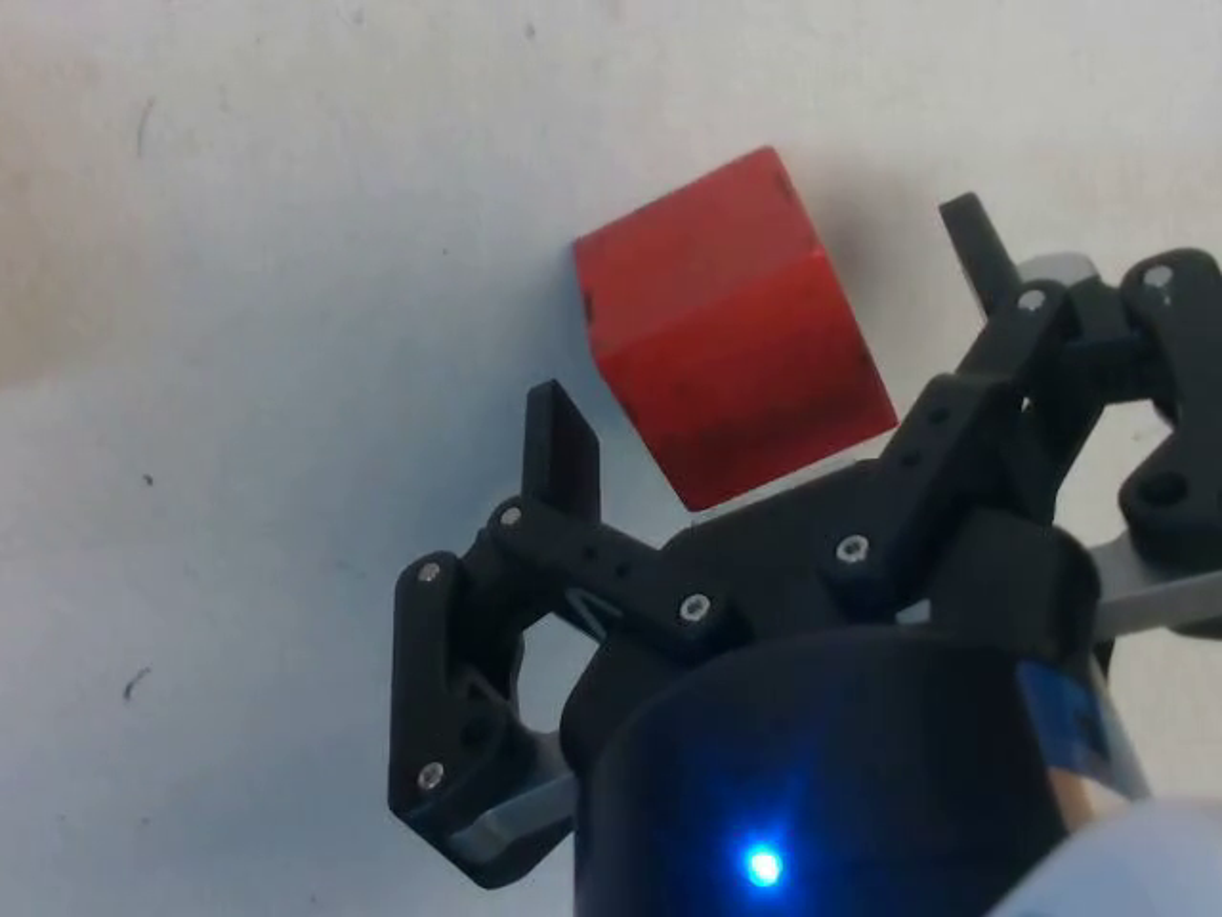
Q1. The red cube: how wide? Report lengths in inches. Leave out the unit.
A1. 1.9

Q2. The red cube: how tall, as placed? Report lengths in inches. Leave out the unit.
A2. 2.1

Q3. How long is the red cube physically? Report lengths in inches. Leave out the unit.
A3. 2.6

